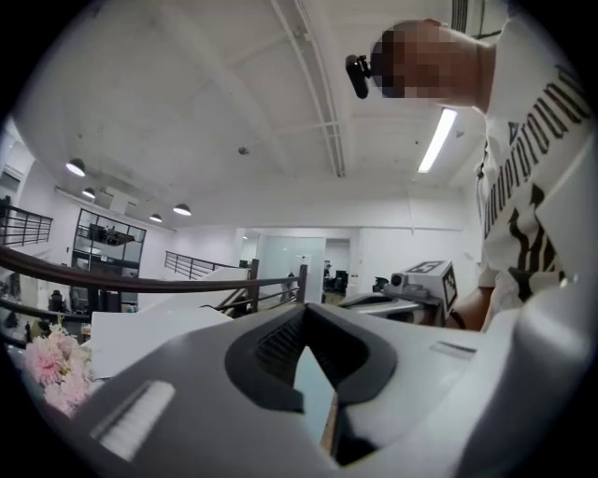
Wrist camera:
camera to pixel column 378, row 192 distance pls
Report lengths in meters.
2.86 metres.

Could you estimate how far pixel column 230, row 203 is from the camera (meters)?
4.14 metres.

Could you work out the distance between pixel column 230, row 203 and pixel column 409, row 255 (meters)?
4.98 metres.

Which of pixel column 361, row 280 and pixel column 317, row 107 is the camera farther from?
Pixel column 361, row 280.

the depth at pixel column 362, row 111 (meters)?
1.65 metres.

